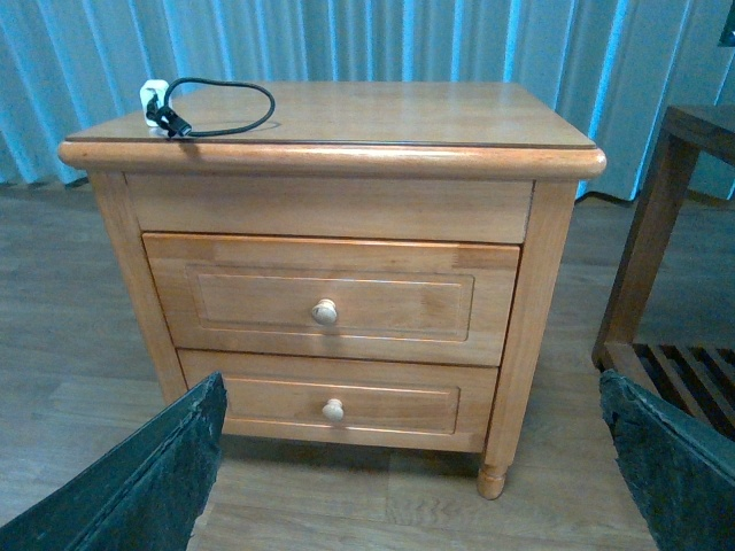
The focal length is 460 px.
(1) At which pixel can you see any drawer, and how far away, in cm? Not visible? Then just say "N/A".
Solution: [253, 300], 49 centimeters
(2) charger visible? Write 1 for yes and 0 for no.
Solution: 1
